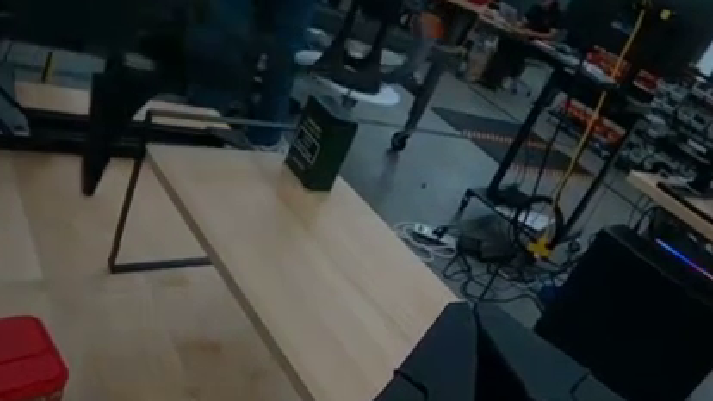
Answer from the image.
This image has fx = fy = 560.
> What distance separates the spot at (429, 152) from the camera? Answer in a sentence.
The spot at (429, 152) sits 3.7m from the camera.
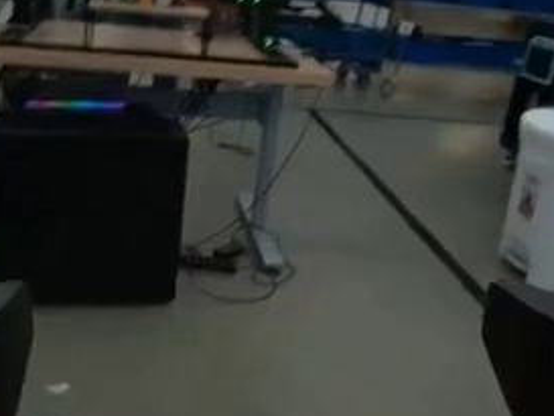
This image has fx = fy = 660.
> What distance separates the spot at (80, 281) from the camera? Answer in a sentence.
The spot at (80, 281) sits 2.0m from the camera.
